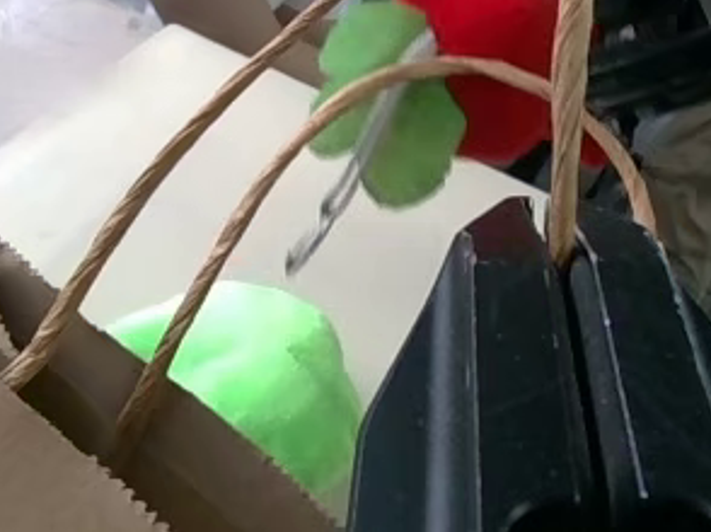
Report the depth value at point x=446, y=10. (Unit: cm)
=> ~18.4cm
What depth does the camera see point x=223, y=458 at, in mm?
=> ~164mm
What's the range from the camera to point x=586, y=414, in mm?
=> ~64mm
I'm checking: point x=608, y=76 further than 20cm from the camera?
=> yes
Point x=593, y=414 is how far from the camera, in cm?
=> ~6.4cm
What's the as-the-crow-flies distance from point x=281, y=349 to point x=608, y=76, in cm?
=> ~14.3cm
